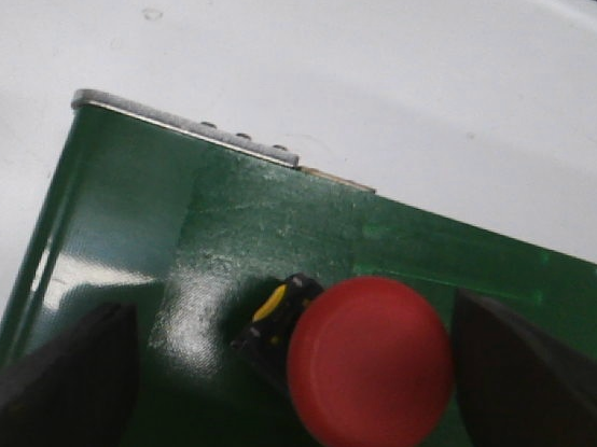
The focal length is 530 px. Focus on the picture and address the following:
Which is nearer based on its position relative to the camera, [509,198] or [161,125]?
[161,125]

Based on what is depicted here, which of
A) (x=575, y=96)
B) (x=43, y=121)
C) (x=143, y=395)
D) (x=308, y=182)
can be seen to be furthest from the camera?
(x=575, y=96)

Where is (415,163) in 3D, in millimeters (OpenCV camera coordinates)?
(64, -33, 290)

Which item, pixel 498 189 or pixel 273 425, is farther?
pixel 498 189

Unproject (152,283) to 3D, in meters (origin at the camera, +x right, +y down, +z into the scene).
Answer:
(-0.049, 0.020, 0.177)

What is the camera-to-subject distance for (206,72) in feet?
0.870

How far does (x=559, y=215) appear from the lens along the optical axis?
309 millimetres

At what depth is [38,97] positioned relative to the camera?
9.48 inches

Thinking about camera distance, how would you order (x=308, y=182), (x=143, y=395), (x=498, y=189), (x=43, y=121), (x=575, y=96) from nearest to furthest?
(x=143, y=395) → (x=308, y=182) → (x=43, y=121) → (x=498, y=189) → (x=575, y=96)

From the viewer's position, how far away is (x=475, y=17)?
1.023 ft

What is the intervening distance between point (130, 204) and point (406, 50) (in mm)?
190

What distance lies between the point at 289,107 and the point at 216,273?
4.84 inches

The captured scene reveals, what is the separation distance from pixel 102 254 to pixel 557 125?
0.881 ft

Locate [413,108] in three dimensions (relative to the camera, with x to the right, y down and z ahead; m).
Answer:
(0.064, -0.064, 0.294)

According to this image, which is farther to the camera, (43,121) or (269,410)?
(43,121)

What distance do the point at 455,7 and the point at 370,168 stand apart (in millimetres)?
114

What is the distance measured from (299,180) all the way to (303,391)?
94mm

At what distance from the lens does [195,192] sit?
0.604ft

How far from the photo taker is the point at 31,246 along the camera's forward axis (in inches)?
6.78

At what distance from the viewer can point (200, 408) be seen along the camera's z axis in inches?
6.91

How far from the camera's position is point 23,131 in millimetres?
237

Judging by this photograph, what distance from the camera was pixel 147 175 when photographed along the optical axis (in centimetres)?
18.1

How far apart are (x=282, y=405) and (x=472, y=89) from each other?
21.3 centimetres
